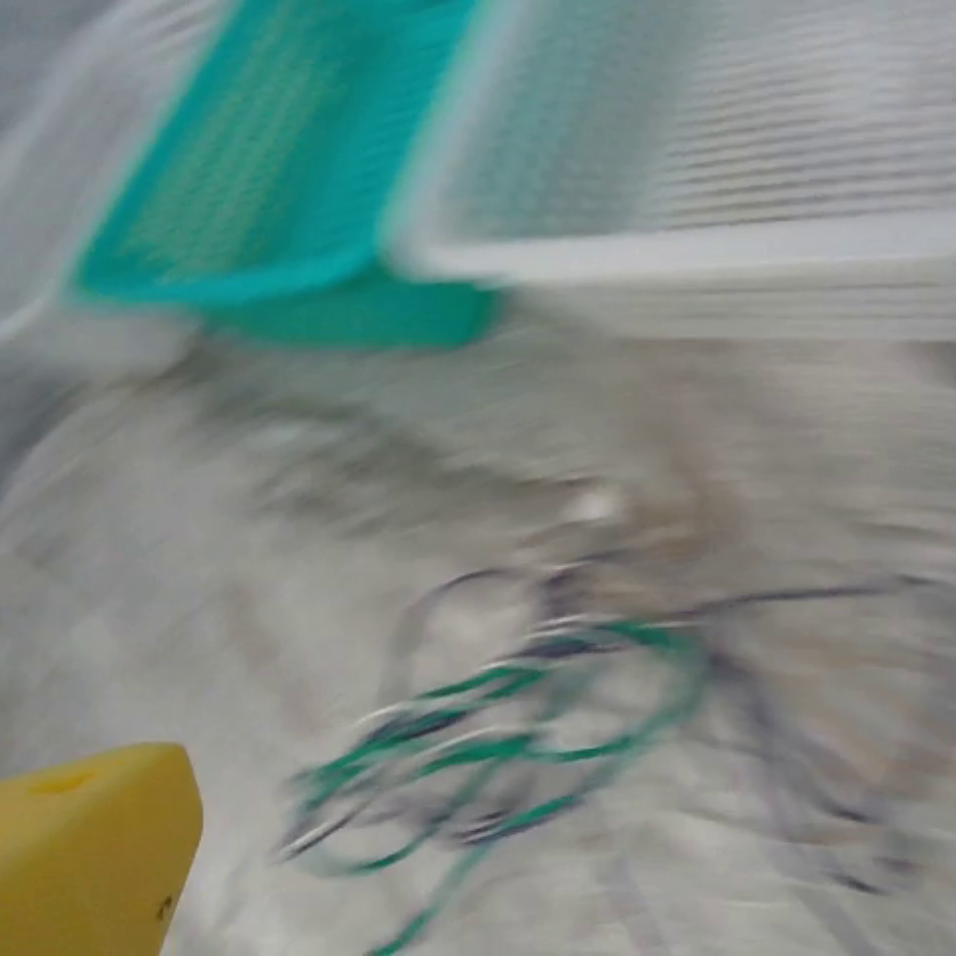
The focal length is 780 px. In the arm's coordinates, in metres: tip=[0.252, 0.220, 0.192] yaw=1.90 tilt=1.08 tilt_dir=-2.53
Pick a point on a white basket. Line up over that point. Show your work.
White basket: at (714, 168)
Where the gripper would land: (869, 883)
Offset right in the picture ≈ -0.002 m
Offset up in the picture ≈ 0.301 m
Picture right, in the arm's axes = (cos(yaw), sin(yaw)) = (cos(1.90), sin(1.90)) = (-0.323, 0.946)
Picture up, in the arm's axes = (-sin(yaw), cos(yaw)) = (-0.946, -0.323)
Move = offset right × picture right + offset up × picture up = -0.002 × (-0.323, 0.946) + 0.301 × (-0.946, -0.323) = (-0.284, -0.099) m
Goal = tip + move = (0.252, 0.220) + (-0.284, -0.099) = (-0.032, 0.121) m
Length of the move = √((-0.284)² + (-0.099)²) = 0.301 m
Lined up before the move (within 0.02 m)? 0.301 ≥ 0.02, so no
